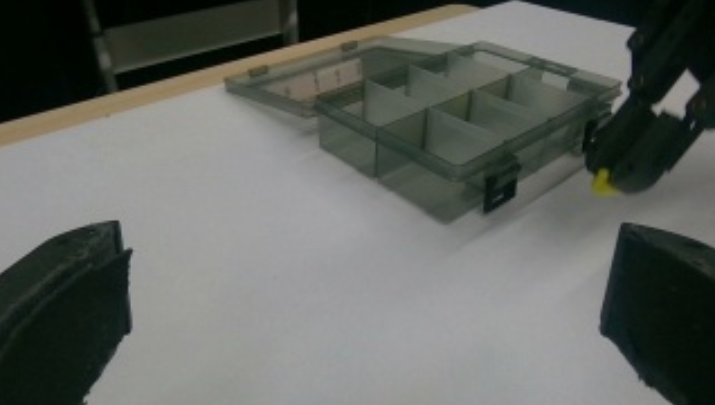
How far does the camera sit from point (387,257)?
Roughly 27.5 centimeters.
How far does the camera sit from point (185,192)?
Roughly 31.9 centimeters.
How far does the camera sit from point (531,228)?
Roughly 30.1 centimeters.
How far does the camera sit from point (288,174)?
Roughly 34.1 centimeters.
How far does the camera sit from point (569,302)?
Roughly 25.4 centimeters.
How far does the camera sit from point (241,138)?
Roughly 37.9 centimeters.
